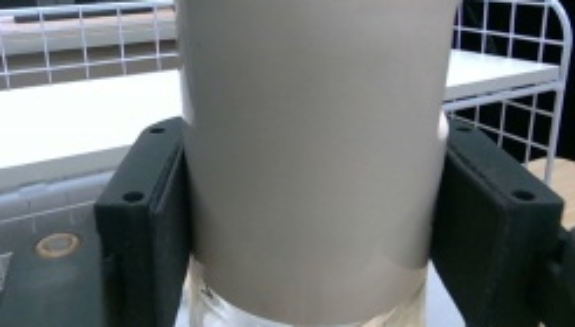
Looking through the camera, the bottle seen at <321, 127> is about 6.9 centimetres away.
The distance between the lens and the surface at <356, 274> is 8.0 centimetres.
Seen from the camera, the surface at <382, 36> lies at a depth of 6.5 centimetres.
The surface at <335, 255> is at a depth of 7.8 centimetres.
